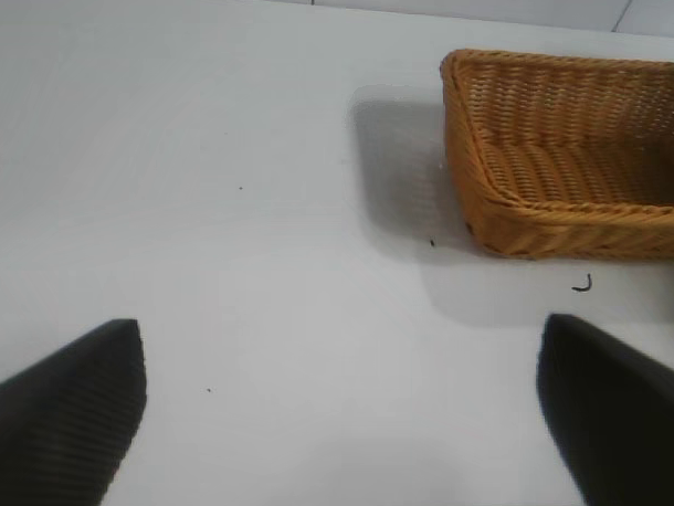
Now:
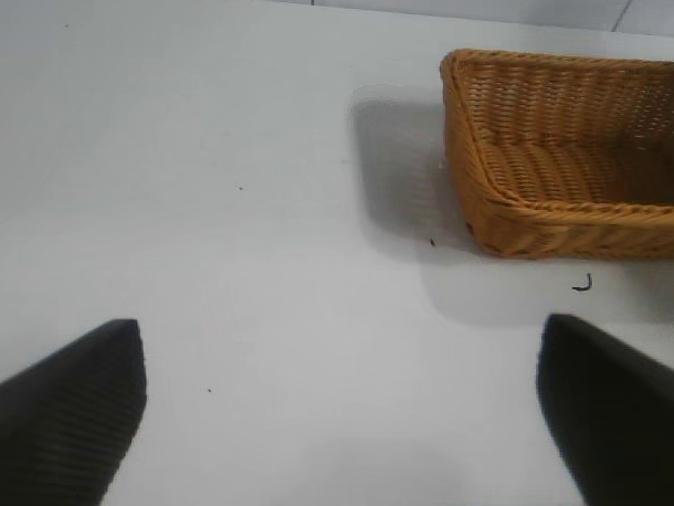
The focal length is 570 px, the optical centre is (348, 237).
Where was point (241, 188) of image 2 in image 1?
[241, 188]
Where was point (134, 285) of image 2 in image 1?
[133, 285]
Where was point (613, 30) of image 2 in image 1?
[613, 30]
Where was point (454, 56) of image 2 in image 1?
[454, 57]
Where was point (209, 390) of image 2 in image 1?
[208, 389]
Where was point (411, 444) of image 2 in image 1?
[410, 445]
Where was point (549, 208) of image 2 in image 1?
[549, 208]
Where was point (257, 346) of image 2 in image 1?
[257, 346]
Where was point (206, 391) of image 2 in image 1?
[205, 391]
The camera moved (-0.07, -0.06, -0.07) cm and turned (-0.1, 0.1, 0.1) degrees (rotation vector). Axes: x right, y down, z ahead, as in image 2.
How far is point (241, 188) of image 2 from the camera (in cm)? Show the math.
In image 1: (241, 188)
Lens distortion: small
Without the rotation = (241, 188) rotated by (0.1, -0.1, -0.1) degrees = (240, 187)
Disparity in x = 240 - 241 = -1 px, too small to triangulate
Depth by eye ≈ 48.2 cm
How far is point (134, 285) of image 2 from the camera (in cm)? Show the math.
In image 1: (133, 285)
Lens distortion: small
Without the rotation = (133, 285) rotated by (0.1, -0.1, -0.1) degrees = (132, 284)
Disparity in x = 132 - 134 = -2 px, too small to triangulate
Depth by eye ≈ 41.1 cm
